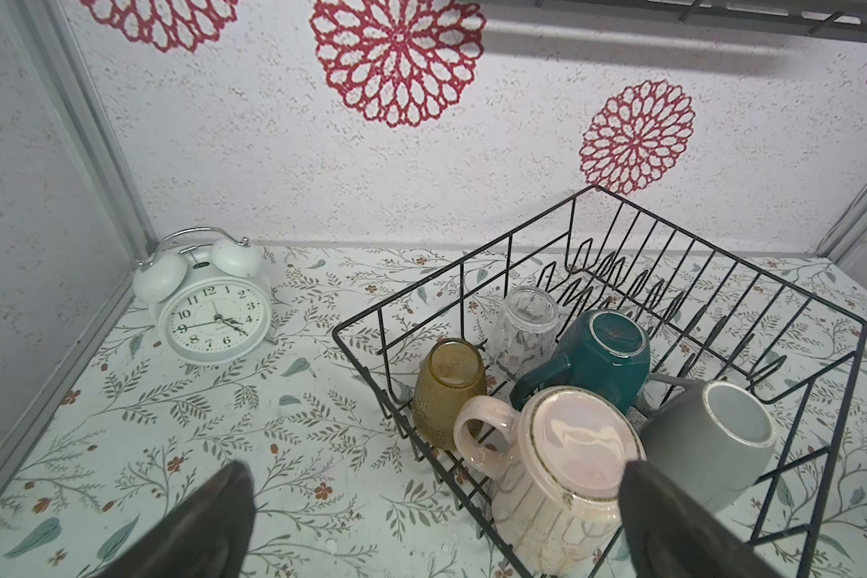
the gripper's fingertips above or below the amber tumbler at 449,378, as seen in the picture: below
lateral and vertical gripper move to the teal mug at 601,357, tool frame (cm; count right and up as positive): (12, -12)
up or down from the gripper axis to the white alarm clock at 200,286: down
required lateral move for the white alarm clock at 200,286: left
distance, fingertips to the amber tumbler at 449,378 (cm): 24
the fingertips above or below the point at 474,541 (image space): above
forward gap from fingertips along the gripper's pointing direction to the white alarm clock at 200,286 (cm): 25
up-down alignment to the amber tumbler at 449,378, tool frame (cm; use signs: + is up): -14
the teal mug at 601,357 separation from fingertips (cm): 25
